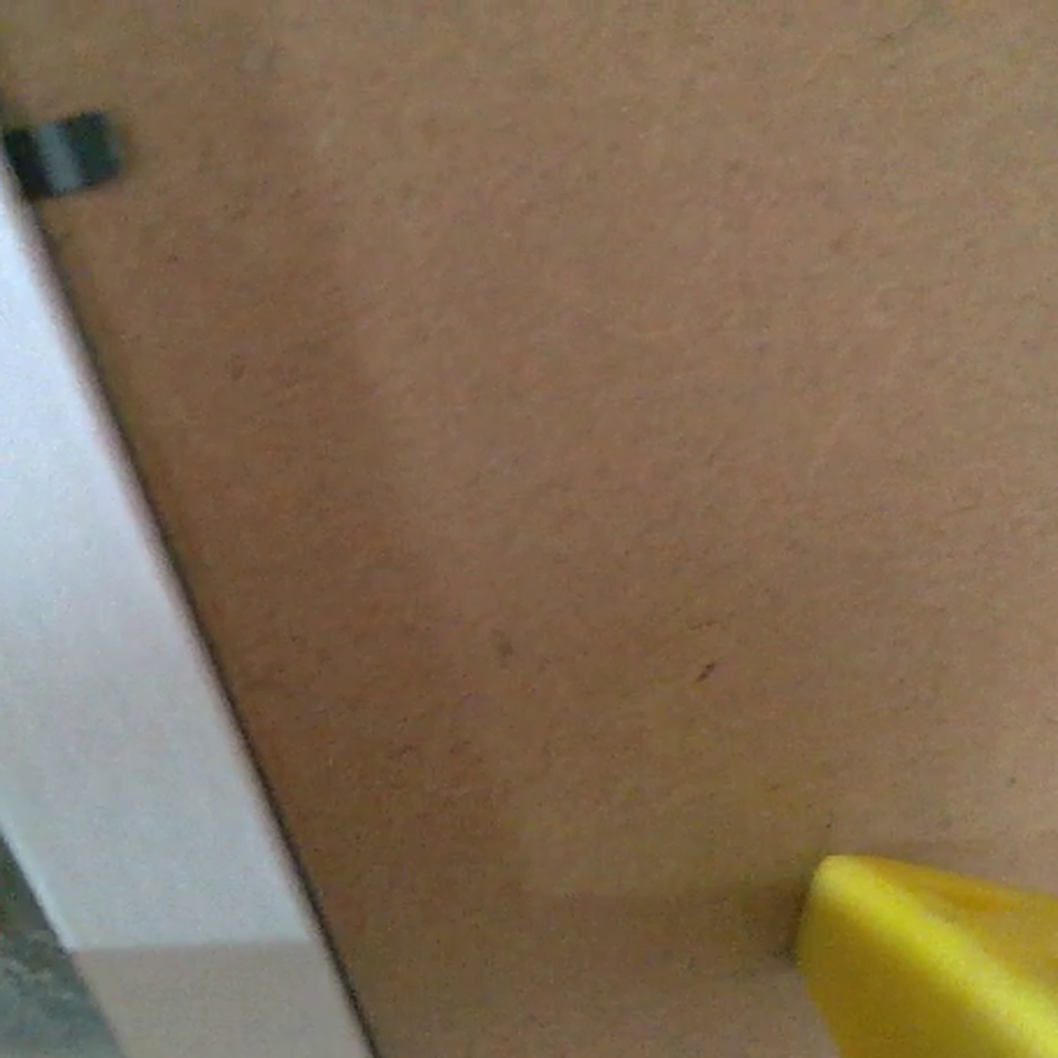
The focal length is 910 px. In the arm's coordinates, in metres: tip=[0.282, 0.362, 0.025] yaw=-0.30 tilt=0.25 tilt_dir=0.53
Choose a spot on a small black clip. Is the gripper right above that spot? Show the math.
Small black clip: at (63, 154)
Spot straight below the gripper: (400, 888)
Error right in the picture ≈ -0.027 m
Error up in the picture ≈ 0.070 m
Picture right, in the arm's axes = (cos(yaw), sin(yaw)) = (cos(-0.30), sin(-0.30)) = (0.955, -0.296)
Picture up, in the arm's axes = (-sin(yaw), cos(yaw)) = (0.296, 0.955)
Move = error right * picture right + error up * picture up = -0.027 * (0.955, -0.296) + 0.070 * (0.296, 0.955) = (-0.005, 0.075) m
Target = tip + move = (0.282, 0.362) + (-0.005, 0.075) = (0.277, 0.437) m
Length of the move = sqrt((-0.005)^2 + 0.075^2) = 0.075 m
Lined up (within 0.02 m)? 0.075 >= 0.02, so no
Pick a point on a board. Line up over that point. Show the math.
Board: at (575, 466)
Spot straight below the gripper: (400, 888)
Error right in the picture ≈ 0.014 m
Error up in the picture ≈ 0.045 m
Picture right, in the arm's axes = (cos(yaw), sin(yaw)) = (cos(-0.30), sin(-0.30)) = (0.955, -0.296)
Picture up, in the arm's axes = (-sin(yaw), cos(yaw)) = (0.296, 0.955)
Move = error right * picture right + error up * picture up = 0.014 * (0.955, -0.296) + 0.045 * (0.296, 0.955) = (0.027, 0.039) m
Target = tip + move = (0.282, 0.362) + (0.027, 0.039) = (0.309, 0.401) m
Length of the move = sqrt(0.027^2 + 0.039^2) = 0.047 m
Lined up before moving (within 0.02 m)? 0.047 >= 0.02, so no
